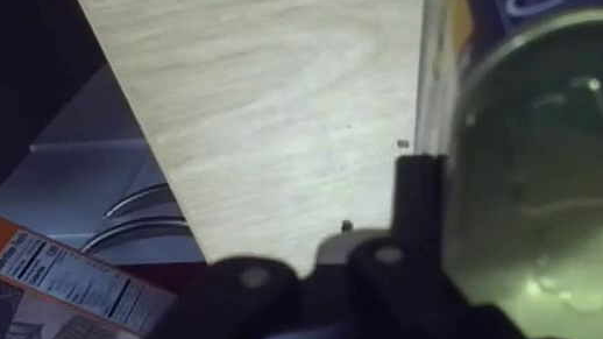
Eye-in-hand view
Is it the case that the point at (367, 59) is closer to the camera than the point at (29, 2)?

Yes

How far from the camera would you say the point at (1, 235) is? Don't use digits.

Fifty-eight centimetres

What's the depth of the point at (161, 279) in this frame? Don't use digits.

Sixty-three centimetres

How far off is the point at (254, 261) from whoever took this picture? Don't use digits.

Twelve centimetres

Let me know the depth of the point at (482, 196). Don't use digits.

Twelve centimetres

